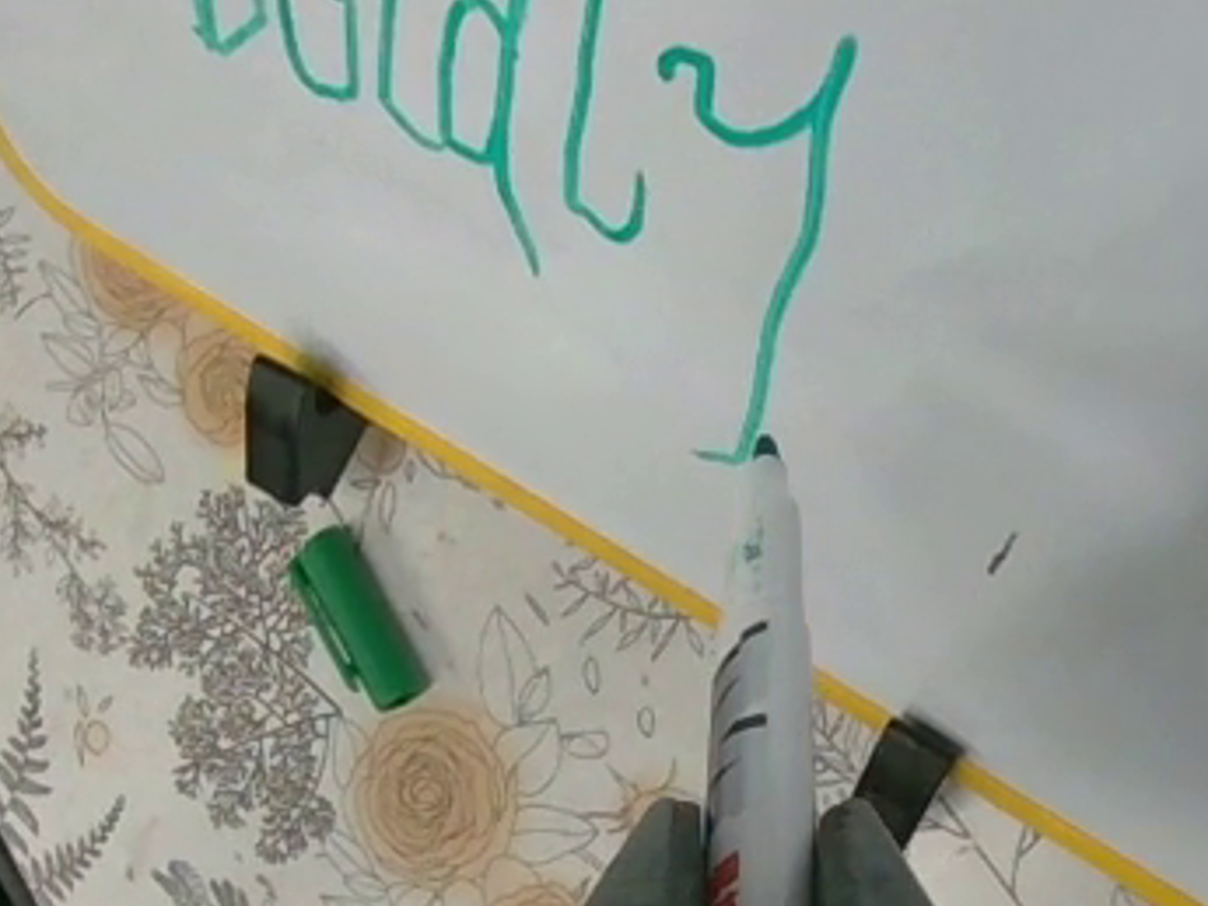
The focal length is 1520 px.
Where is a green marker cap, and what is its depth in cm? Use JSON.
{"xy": [337, 592], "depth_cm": 32.5}
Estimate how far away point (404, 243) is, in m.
0.261
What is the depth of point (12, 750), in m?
0.367
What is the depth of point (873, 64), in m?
0.179
